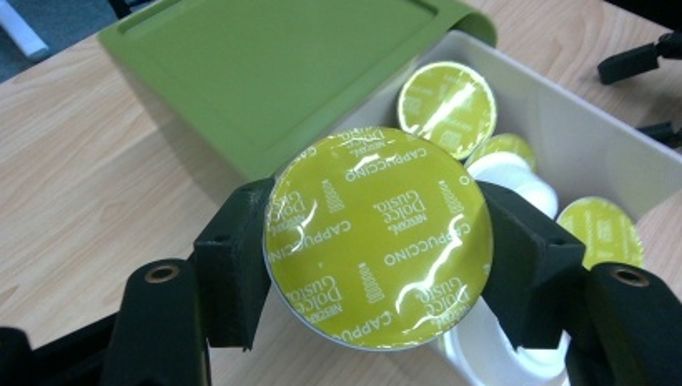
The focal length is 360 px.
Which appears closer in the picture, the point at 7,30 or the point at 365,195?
the point at 365,195

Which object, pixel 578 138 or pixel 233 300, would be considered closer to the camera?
pixel 233 300

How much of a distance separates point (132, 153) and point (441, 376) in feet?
0.917

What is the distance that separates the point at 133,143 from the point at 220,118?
0.631 feet

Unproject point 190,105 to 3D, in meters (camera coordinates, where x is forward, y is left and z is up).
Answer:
(0.147, 0.062, 0.036)

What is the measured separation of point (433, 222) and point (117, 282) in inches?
9.42

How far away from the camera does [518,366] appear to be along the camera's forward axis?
5.65 inches

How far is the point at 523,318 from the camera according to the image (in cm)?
7.5

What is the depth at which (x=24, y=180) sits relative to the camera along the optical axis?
0.907 ft

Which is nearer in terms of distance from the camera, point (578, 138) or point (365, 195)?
point (365, 195)

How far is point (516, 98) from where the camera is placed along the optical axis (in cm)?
18.7

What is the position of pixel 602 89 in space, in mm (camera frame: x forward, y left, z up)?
(323, -235, 93)

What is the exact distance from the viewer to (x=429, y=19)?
17.5cm

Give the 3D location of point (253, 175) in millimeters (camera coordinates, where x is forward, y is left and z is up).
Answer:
(130, 32, 6)

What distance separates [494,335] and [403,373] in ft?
0.291

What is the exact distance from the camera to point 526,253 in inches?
2.92

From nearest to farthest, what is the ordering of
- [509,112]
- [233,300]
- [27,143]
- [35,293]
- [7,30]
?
[233,300]
[509,112]
[35,293]
[27,143]
[7,30]

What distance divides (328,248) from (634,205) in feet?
0.590

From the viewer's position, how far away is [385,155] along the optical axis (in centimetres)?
8.9

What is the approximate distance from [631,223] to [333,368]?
7.08 inches

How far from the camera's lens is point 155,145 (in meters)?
0.293

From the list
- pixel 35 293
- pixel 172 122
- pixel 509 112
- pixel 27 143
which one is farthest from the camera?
pixel 27 143

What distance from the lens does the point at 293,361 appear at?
21.7cm
